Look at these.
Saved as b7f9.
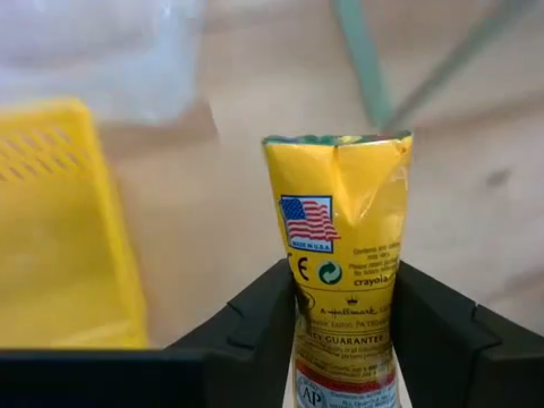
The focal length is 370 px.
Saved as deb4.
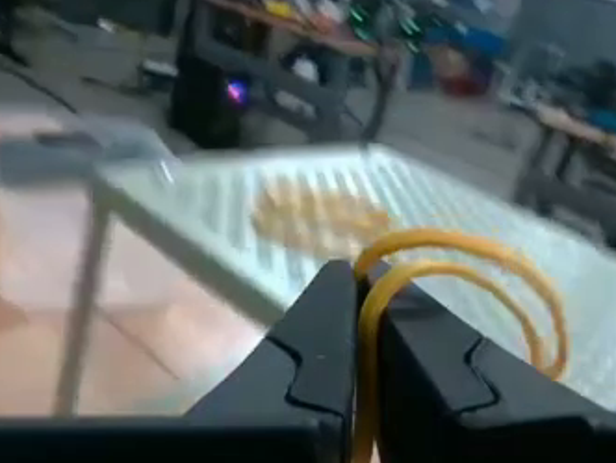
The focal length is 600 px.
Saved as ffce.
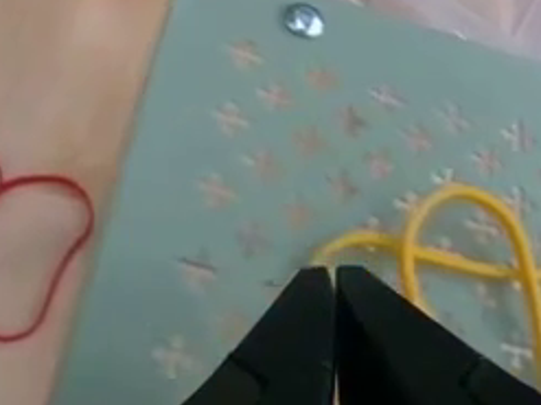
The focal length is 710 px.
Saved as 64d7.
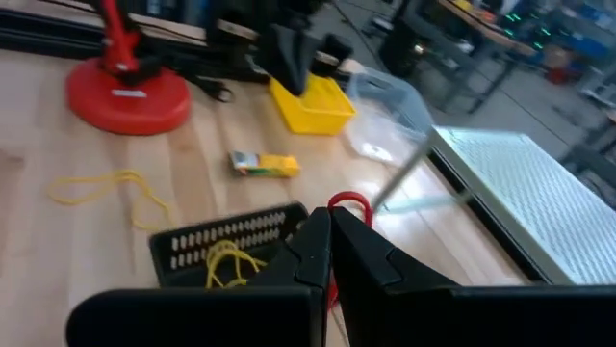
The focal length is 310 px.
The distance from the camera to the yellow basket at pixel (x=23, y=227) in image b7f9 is 21.1 cm.
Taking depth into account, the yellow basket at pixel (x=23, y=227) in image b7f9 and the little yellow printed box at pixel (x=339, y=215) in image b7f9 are 19.8 cm apart.
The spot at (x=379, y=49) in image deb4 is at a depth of 340.5 cm.
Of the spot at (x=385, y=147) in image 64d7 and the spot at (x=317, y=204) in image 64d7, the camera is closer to the spot at (x=317, y=204) in image 64d7.
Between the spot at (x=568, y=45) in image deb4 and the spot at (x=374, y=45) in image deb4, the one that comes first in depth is the spot at (x=374, y=45) in image deb4.
